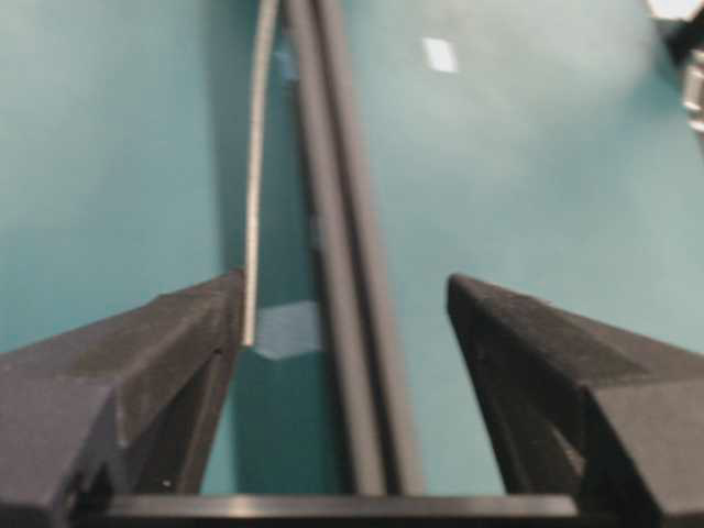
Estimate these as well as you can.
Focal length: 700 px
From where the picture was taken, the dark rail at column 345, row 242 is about 8.8 in away.
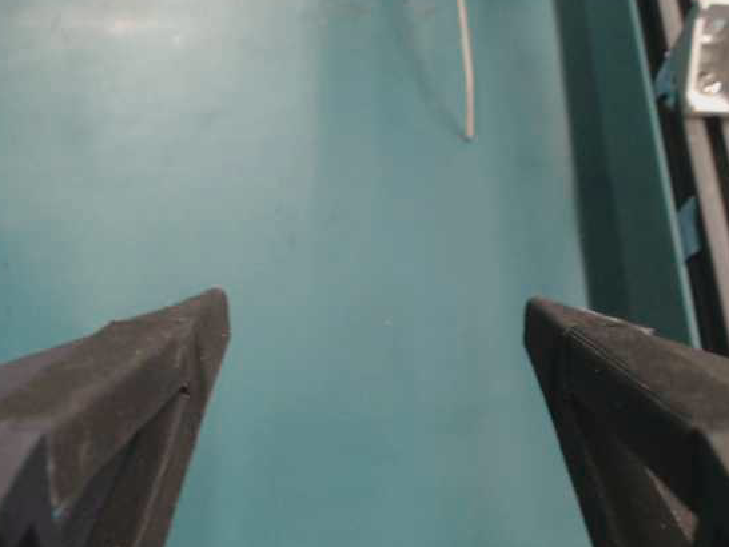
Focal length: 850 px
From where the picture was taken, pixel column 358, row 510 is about 9.8 in away.
